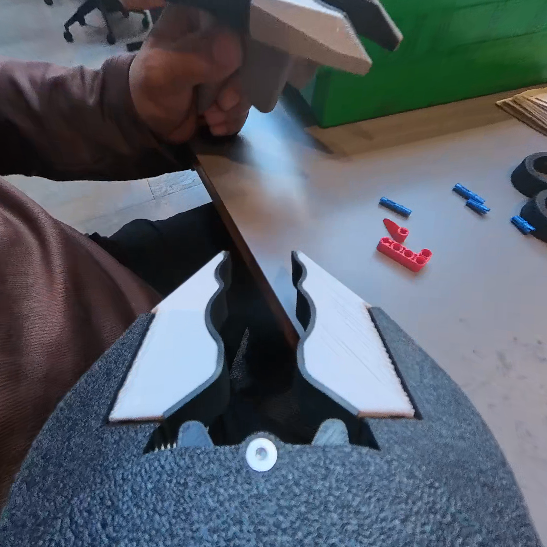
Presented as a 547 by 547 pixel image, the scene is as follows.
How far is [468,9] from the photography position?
8.40 inches

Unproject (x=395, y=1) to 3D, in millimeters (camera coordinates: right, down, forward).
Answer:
(82, -184, 193)

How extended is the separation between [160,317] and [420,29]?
27.8cm

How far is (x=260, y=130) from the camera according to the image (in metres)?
0.266

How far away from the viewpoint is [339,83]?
0.765 feet

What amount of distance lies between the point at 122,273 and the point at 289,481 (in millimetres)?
196

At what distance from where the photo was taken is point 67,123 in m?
0.232

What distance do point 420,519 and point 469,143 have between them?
30.0 centimetres

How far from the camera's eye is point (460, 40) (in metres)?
0.233

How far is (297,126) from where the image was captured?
0.268m

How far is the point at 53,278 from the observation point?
0.143 m

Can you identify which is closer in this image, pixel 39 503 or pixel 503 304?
pixel 39 503

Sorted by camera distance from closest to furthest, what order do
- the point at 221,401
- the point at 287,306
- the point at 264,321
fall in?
1. the point at 221,401
2. the point at 287,306
3. the point at 264,321

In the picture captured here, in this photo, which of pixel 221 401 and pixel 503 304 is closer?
pixel 221 401

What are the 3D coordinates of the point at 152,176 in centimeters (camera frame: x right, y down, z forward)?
(-12.9, -10.2, 28.4)

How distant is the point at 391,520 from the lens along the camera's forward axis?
0.141ft

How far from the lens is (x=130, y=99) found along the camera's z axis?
8.39 inches

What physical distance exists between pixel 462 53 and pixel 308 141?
14.5 centimetres

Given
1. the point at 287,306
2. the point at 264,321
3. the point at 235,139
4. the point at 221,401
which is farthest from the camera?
the point at 235,139

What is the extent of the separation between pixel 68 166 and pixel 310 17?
0.254 metres

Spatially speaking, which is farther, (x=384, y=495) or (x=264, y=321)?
(x=264, y=321)

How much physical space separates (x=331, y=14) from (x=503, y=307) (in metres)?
0.182

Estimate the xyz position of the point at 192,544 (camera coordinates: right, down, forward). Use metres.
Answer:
(-0.012, 0.041, 0.039)
